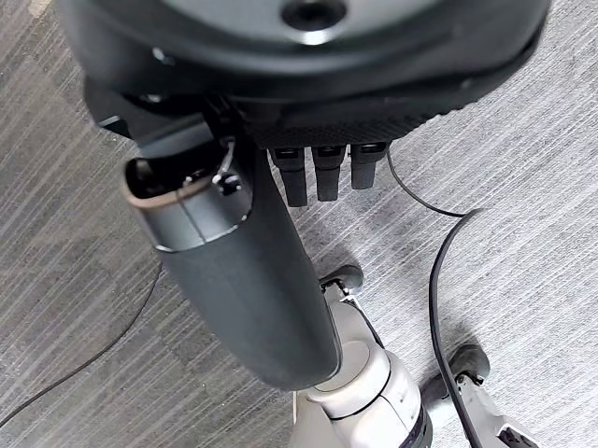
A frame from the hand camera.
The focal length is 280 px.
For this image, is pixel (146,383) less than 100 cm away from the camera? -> yes
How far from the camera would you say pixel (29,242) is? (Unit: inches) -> 25.6 in or so.
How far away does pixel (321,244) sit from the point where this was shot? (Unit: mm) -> Pixel (321,244) sits about 586 mm away.
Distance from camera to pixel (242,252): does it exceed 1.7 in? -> yes
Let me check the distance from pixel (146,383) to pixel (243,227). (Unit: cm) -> approx 76.9 cm
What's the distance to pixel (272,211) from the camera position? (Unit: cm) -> The depth is 7.0 cm.
